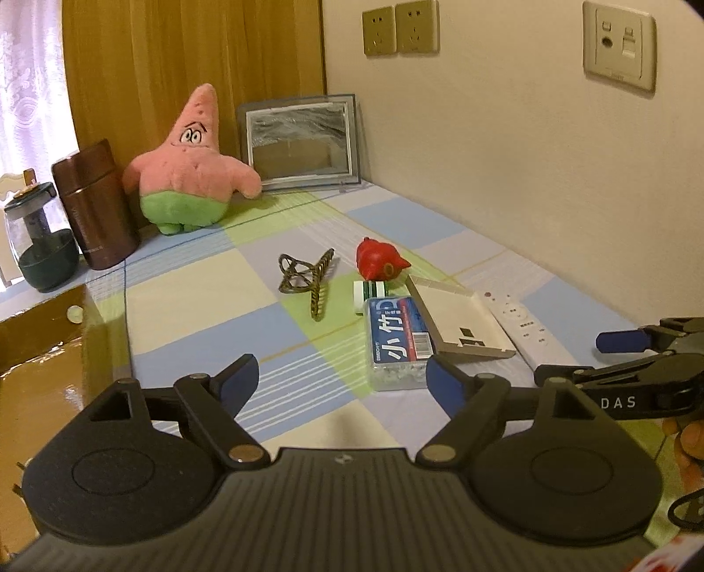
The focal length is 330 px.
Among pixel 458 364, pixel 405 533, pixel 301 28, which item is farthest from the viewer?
pixel 301 28

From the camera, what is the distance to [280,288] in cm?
35.8

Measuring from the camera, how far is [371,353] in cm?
24.2

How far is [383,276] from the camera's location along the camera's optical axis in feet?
1.087

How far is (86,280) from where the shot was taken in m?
0.407

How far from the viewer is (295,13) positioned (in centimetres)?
49.0

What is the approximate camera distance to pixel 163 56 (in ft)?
1.335

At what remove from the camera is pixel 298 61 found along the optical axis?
0.552 metres

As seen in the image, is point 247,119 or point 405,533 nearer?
point 405,533

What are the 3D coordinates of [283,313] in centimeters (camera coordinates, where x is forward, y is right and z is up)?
(32.9, -6.1, -3.5)

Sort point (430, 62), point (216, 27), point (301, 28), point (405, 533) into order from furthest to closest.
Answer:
1. point (301, 28)
2. point (216, 27)
3. point (430, 62)
4. point (405, 533)

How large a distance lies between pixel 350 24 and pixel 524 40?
13.92 inches

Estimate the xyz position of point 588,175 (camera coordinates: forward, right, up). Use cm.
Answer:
(27.3, 26.9, 11.4)

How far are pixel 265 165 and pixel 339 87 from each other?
0.225 metres

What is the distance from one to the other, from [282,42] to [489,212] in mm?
499

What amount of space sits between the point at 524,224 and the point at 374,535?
1.384 feet

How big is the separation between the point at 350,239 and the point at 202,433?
38.9cm

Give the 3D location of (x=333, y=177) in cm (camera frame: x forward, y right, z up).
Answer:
(58.2, -1.8, 18.6)

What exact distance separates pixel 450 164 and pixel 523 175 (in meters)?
0.122

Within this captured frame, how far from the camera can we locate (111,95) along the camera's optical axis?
0.388 metres

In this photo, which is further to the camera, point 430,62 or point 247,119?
point 247,119

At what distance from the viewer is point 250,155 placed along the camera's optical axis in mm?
560

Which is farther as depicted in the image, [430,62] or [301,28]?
[301,28]
